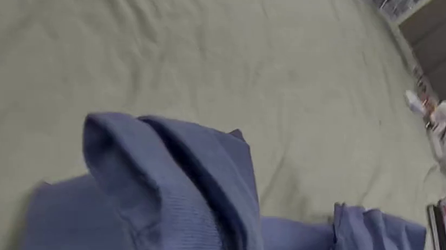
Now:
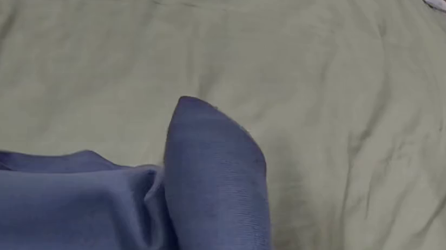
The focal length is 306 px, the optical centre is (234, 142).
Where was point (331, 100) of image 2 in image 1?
[349, 168]
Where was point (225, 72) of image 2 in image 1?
[297, 137]
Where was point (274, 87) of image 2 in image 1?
[320, 153]
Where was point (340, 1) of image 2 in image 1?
[356, 97]
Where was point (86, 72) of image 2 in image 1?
[222, 114]
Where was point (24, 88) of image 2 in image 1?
[183, 112]
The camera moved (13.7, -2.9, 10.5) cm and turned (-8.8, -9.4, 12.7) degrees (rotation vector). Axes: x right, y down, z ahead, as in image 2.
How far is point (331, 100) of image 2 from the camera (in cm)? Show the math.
Match in image 1: (349, 168)
Lens distortion: too large to triangulate
Depth: about 28.6 cm
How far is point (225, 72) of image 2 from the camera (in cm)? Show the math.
Match in image 1: (297, 137)
Lens distortion: small
Without the rotation = (297, 137) rotated by (8.8, 9.4, -12.7) degrees = (345, 68)
Parallax in x = 345 - 225 = 120 px
Pixels from centre = 345 - 234 = 111 px
Depth = (focal length * move right - pixels from centre * move ahead) / parallax = (306 * 13.7 - 111 * 10.5) / 120 = (4192.2 - 1165.5) / 120 = 3026.7 / 120 = 25.2 cm
